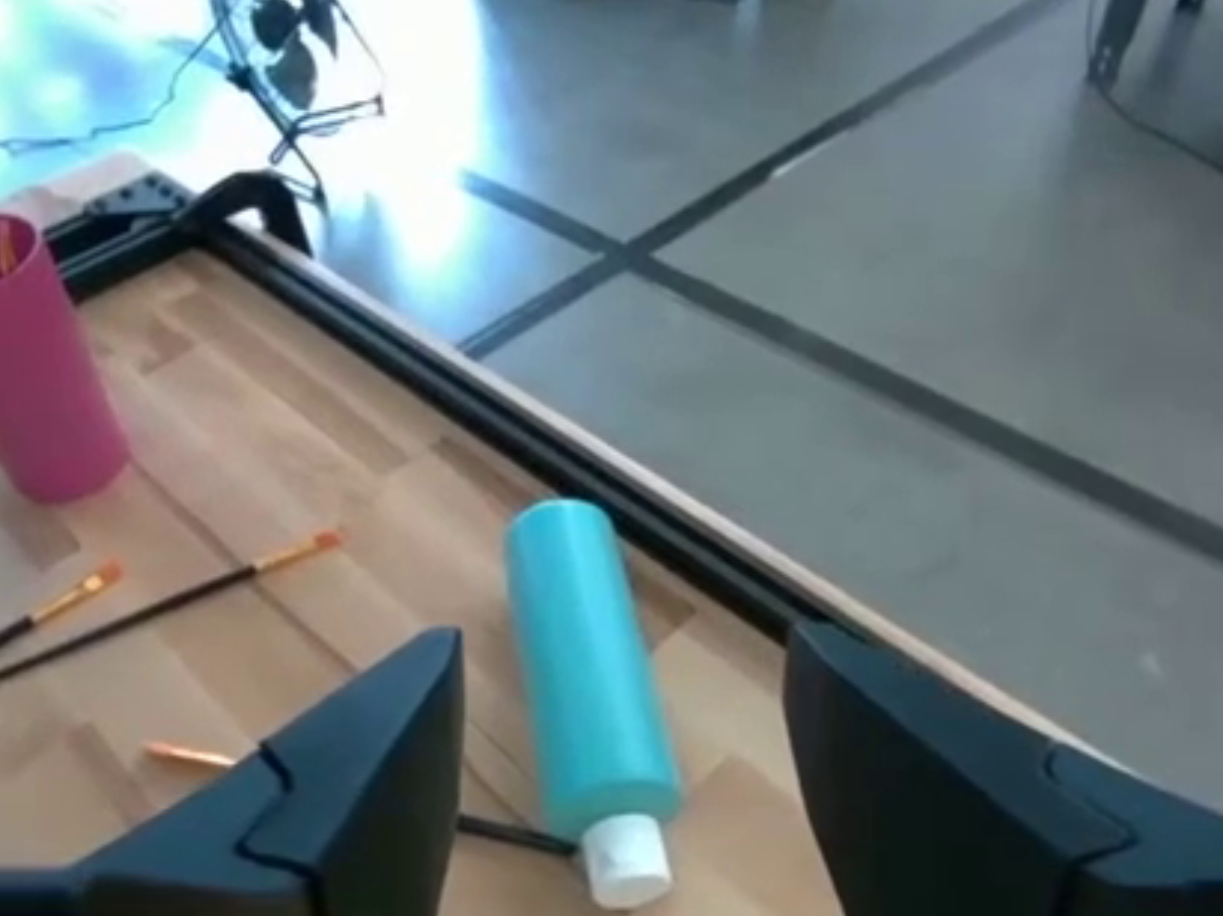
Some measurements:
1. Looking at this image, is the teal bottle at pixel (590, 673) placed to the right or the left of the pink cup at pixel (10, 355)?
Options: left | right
right
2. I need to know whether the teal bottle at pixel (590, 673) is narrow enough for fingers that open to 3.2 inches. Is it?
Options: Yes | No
Yes
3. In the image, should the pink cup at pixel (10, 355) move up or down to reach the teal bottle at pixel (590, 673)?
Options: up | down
down
